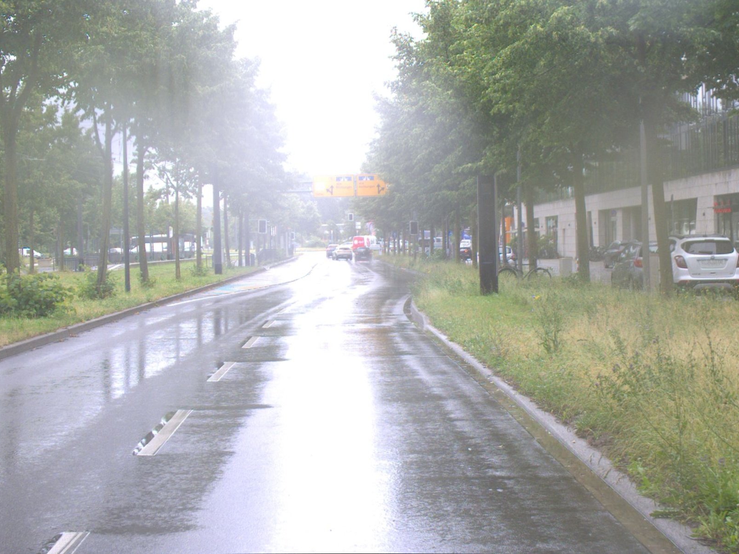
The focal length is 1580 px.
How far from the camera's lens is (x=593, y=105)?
2876 cm

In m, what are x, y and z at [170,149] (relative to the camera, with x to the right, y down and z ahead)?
(-7.37, -4.68, 58.46)

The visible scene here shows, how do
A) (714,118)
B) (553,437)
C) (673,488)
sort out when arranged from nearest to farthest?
(673,488)
(553,437)
(714,118)

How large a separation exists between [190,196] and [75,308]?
1239 inches

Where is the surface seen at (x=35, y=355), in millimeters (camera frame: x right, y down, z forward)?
(-4262, 998, 20145)

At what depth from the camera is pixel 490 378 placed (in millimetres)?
20353

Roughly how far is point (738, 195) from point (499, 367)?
6267 cm

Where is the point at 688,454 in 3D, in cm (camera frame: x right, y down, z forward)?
(189, 104, 942)

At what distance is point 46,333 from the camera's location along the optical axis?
76.9 feet

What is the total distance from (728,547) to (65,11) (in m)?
22.5

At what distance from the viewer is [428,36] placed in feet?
157

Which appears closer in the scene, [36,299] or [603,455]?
[603,455]

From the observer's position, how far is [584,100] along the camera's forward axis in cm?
2833

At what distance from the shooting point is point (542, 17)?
27.2 meters

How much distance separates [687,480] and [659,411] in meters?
2.18

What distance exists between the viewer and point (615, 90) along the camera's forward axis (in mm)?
29744

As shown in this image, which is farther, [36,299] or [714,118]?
[714,118]

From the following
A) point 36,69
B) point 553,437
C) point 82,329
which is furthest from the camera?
point 36,69

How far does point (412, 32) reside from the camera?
47.7 metres

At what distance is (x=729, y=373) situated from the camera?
10.7m

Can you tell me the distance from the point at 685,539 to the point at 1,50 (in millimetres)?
20838

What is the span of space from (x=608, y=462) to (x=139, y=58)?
2892cm

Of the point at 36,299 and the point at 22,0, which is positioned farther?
the point at 36,299
